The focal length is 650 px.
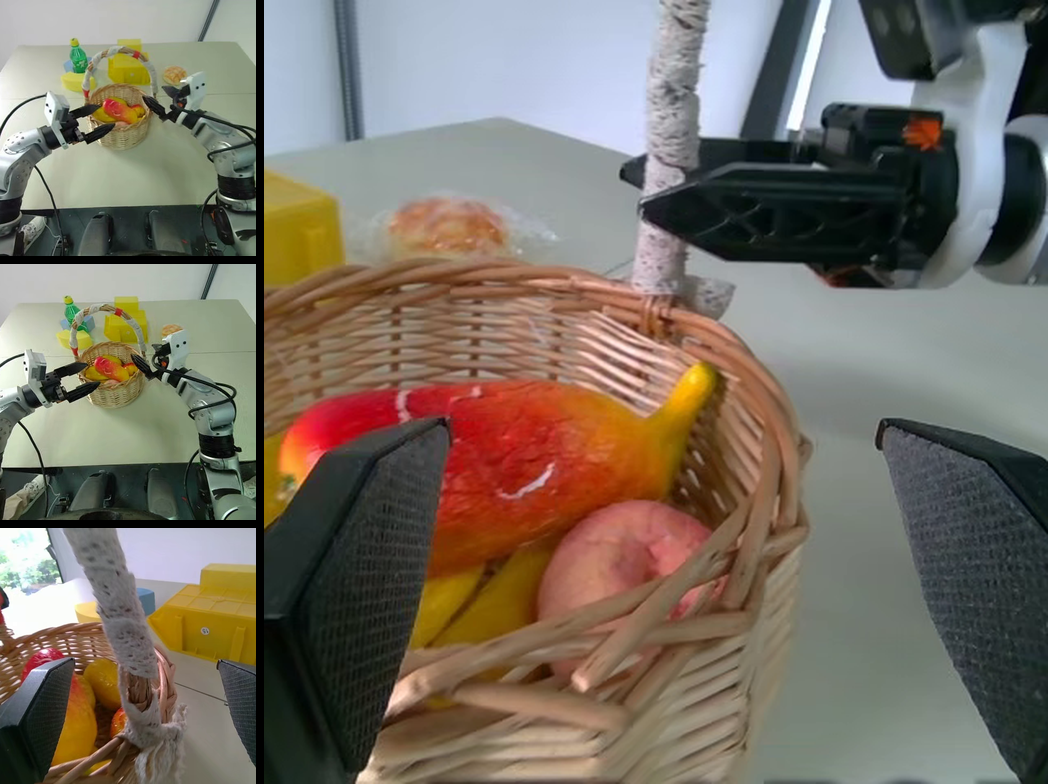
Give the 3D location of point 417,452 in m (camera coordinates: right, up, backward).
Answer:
(-0.033, -0.008, -0.087)

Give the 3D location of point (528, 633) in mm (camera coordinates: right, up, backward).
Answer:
(-22, -41, -109)

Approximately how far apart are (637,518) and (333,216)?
0.918 ft

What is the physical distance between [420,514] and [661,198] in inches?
5.76

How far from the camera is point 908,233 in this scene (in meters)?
0.208

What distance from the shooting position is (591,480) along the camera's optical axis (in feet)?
0.623

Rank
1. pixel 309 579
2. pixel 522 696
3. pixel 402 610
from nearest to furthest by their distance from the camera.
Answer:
pixel 309 579 → pixel 402 610 → pixel 522 696

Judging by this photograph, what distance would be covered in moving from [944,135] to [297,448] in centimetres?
21.5

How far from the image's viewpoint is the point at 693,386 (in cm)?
22.0

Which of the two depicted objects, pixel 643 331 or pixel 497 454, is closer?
pixel 497 454

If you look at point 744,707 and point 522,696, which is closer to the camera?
point 522,696

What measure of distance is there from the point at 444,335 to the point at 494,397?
81 millimetres

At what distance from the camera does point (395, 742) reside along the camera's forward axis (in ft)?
0.327

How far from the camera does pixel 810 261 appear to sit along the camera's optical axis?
0.208 meters

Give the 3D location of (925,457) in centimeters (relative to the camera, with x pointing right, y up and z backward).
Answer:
(3.8, -0.9, -9.3)

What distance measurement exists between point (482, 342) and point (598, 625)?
0.177m

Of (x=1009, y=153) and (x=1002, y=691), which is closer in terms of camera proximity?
(x=1002, y=691)

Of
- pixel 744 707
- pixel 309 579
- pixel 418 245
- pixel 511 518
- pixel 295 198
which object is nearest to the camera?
pixel 309 579

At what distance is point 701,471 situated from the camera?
231mm

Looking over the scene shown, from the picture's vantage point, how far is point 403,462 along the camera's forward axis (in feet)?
0.267

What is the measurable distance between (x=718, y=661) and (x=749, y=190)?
0.128 m

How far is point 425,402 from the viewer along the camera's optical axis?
0.183 m

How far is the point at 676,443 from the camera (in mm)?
217
